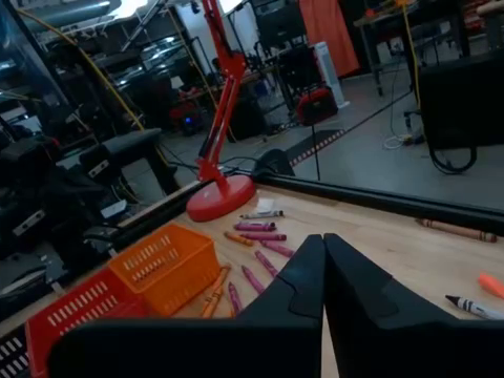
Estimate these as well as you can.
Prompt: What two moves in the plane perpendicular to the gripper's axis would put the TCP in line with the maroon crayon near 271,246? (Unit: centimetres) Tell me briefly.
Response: It's 3.9 cm left and 18.4 cm down.

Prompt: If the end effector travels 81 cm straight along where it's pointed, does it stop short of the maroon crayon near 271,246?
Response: No.

